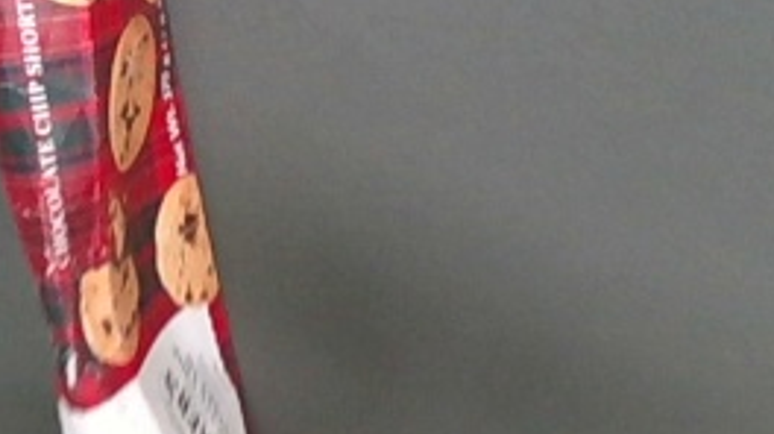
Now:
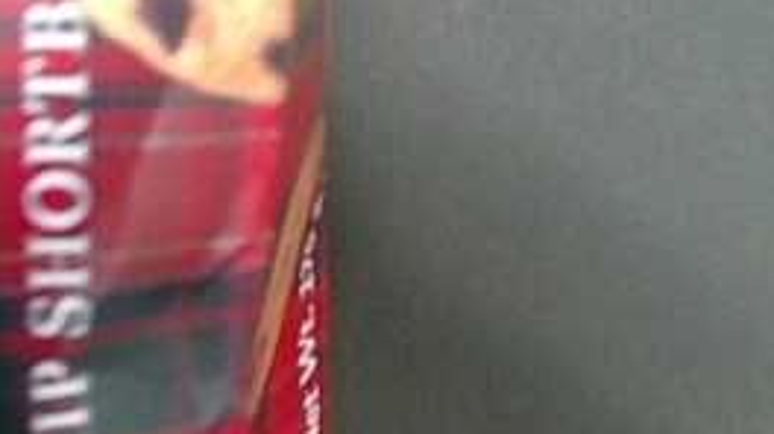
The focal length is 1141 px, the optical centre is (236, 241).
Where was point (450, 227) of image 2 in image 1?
[227, 61]
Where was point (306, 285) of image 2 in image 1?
[167, 96]
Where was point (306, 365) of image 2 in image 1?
[172, 131]
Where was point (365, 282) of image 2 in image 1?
[195, 92]
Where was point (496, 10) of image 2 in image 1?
out of view
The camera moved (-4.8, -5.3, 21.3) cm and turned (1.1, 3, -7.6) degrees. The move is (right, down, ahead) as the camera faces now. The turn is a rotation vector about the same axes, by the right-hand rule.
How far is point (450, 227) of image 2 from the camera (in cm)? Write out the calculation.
Match in image 1: (227, 61)
Lens distortion: small
Without the rotation = (227, 61) rotated by (-1.1, -3, 7.6) degrees = (190, 80)
Shift in x = 190 - 450 = -260 px
Pixels from centre = 190 - 236 = -46 px
Depth = (focal length · move right - pixels from centre · move ahead) / shift = (1141 · (-4.8) - (-46) · 21.3) / (-260) = (-5476.8 - (-979.8)) / (-260) = -4497 / (-260) = 17.3 cm
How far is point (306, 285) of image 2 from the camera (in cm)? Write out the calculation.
Match in image 1: (167, 96)
Lens distortion: small
Without the rotation = (167, 96) rotated by (-1.1, -3, 7.6) degrees = (126, 106)
Shift in x = 126 - 306 = -180 px
Pixels from centre = 126 - 236 = -110 px
Depth = (focal length · move right - pixels from centre · move ahead) / shift = (1141 · (-4.8) - (-110) · 21.3) / (-180) = (-5476.8 - (-2343)) / (-180) = -3133.8 / (-180) = 17.4 cm
